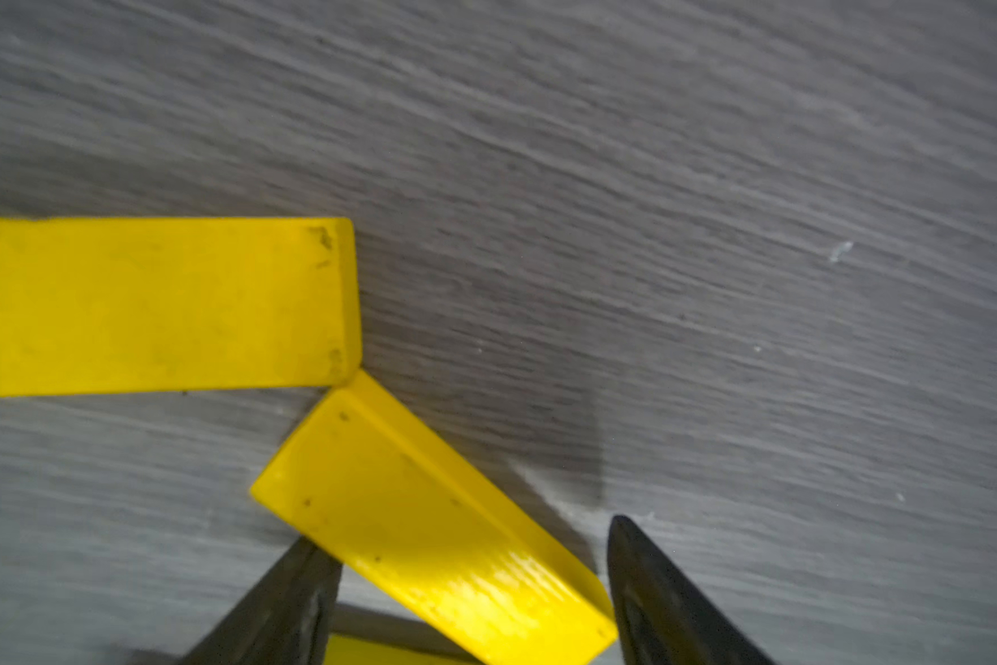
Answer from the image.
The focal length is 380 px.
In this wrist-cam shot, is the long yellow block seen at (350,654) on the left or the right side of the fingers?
Left

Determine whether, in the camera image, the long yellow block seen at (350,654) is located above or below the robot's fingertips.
Below

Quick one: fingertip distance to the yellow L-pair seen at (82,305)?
9.0 centimetres

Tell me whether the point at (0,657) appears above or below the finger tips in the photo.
Below

